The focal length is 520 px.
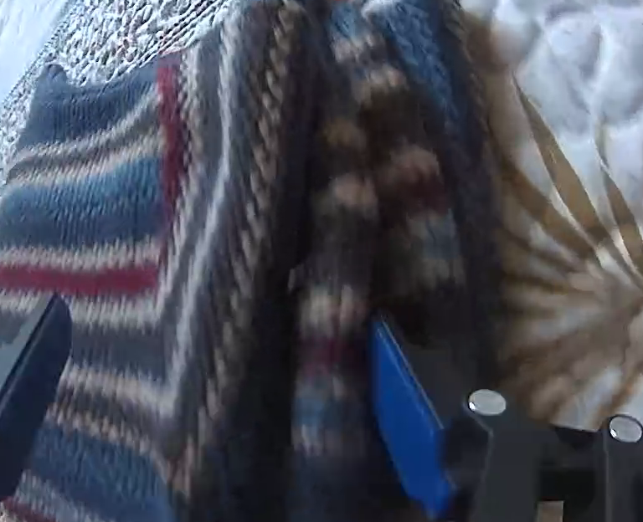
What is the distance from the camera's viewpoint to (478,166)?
0.454 feet

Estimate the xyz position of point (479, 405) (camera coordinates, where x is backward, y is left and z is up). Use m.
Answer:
(-0.089, -0.029, -0.027)

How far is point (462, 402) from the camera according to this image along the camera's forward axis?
90 mm

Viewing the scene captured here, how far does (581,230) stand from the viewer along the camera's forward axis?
0.415 ft

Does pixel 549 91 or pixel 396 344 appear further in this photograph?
pixel 549 91

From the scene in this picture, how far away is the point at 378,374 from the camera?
0.370ft

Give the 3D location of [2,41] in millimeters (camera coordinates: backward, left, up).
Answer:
(-680, 525, 359)

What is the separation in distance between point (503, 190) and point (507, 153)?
0.035 ft

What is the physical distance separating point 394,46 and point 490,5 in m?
0.04

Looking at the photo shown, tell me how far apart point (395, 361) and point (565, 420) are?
60 millimetres

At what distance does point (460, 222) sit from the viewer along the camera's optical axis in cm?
13.6

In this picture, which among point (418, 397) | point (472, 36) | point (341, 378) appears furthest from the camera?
point (472, 36)

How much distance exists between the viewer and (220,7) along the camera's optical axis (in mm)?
257

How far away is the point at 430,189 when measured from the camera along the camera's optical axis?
0.434ft

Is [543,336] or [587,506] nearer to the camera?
[587,506]

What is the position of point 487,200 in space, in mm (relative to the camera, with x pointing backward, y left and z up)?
(-140, -47, 15)

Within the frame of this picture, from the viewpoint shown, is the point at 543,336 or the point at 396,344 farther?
the point at 543,336

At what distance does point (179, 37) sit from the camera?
28.6cm

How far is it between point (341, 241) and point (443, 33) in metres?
0.07

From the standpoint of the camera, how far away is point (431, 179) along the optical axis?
5.23 inches

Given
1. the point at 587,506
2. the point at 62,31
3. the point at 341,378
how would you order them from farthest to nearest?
the point at 62,31
the point at 341,378
the point at 587,506

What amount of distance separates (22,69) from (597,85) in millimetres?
690

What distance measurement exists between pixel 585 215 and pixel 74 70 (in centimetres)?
44.2
